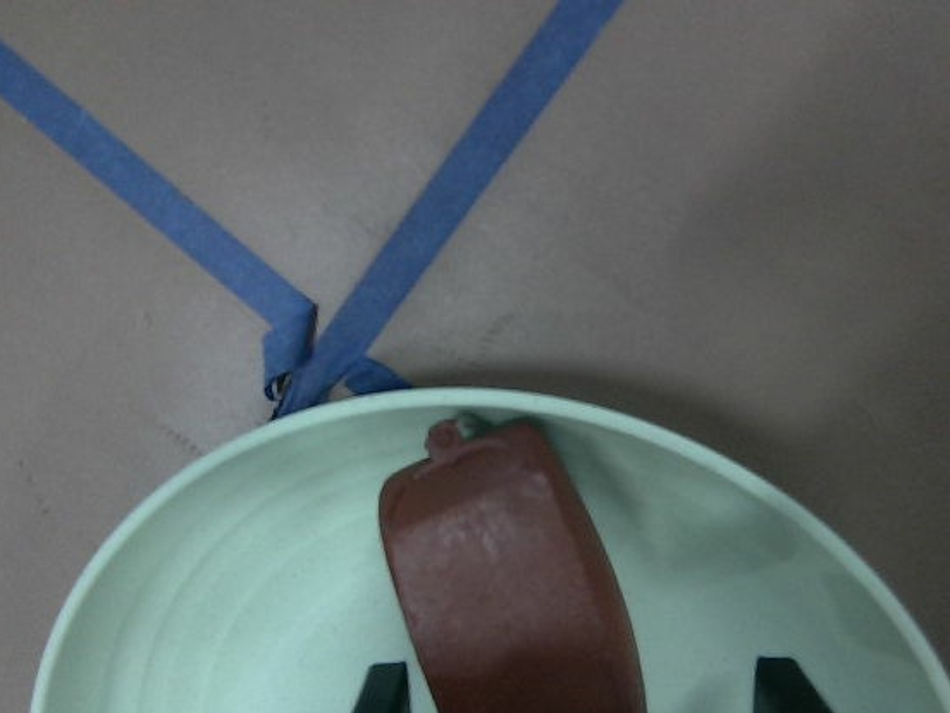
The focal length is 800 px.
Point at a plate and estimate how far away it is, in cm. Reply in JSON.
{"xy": [215, 638], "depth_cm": 18.1}
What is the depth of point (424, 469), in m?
0.140
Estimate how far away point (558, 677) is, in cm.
13.3
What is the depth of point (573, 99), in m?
0.154
